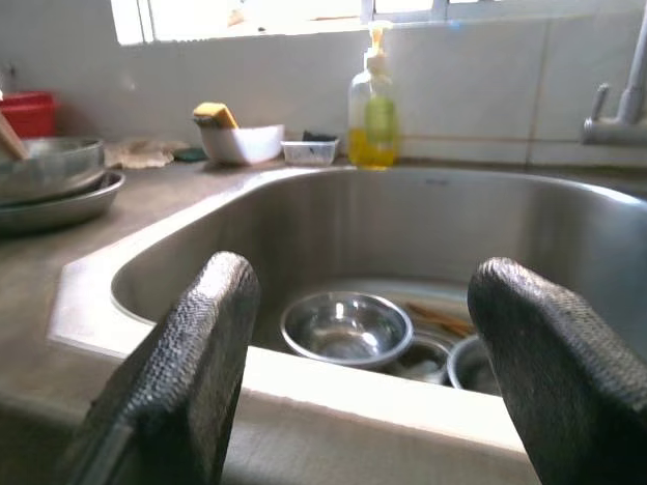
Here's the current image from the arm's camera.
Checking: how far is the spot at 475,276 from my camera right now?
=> About 100 millimetres
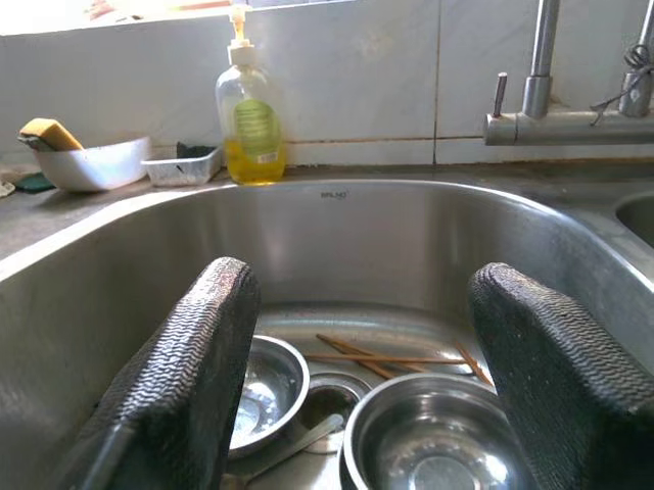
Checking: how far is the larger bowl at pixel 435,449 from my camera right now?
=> About 375 millimetres
